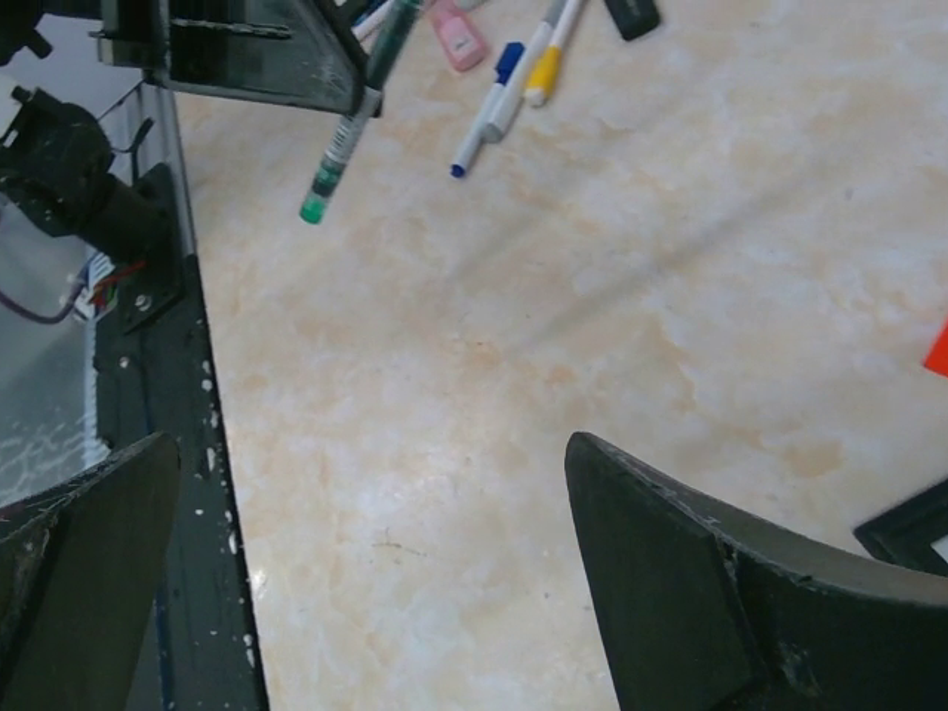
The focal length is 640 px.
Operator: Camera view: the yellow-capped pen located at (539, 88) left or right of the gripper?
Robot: right
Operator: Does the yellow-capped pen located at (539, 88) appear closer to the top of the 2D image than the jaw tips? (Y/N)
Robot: Y
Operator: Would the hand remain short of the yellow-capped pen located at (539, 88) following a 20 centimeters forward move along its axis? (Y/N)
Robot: Y
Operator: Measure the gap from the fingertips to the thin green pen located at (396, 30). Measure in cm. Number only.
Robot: 13.9
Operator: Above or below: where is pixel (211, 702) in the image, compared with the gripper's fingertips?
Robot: below
